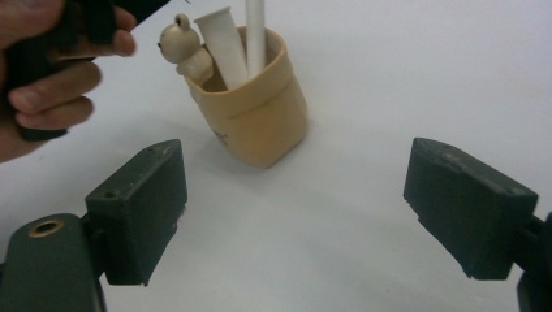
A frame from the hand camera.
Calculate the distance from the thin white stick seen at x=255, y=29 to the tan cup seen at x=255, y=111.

5.6cm

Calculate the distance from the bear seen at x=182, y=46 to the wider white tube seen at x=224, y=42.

2.7cm

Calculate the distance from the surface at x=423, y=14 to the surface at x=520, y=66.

10.8cm

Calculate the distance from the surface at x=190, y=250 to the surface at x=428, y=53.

24.9cm

